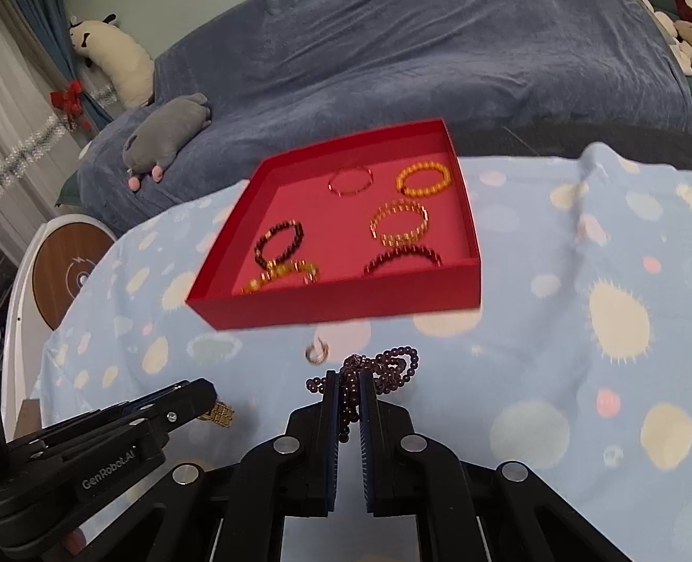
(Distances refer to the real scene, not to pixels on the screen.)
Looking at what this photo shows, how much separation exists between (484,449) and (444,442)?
2.4 cm

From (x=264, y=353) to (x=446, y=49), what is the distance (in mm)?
1089

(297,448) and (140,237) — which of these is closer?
(297,448)

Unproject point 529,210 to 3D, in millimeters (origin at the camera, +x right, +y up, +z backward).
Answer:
(170, 69, -266)

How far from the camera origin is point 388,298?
0.22 meters

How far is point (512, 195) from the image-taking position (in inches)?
11.26

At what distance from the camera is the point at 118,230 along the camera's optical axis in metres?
1.09

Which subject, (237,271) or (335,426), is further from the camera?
(237,271)

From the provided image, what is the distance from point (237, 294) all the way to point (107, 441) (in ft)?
0.56

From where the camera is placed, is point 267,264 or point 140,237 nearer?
point 267,264

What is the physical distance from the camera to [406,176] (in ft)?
1.17

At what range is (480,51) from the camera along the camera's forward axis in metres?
0.80

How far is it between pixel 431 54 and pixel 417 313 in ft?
3.34

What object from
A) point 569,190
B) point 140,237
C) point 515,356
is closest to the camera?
point 515,356

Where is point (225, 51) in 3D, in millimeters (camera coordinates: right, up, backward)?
(-536, 1033, -1120)

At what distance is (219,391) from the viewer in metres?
0.25

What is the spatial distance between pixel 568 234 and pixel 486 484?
9.76 inches

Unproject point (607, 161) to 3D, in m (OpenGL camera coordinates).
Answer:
(0.281, 0.136, -0.252)

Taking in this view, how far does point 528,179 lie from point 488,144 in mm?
97

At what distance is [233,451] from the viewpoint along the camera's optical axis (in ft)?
0.67

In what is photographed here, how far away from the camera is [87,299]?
483mm

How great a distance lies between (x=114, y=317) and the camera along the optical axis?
392 millimetres

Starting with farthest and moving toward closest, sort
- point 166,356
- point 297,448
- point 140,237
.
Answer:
point 140,237 → point 166,356 → point 297,448
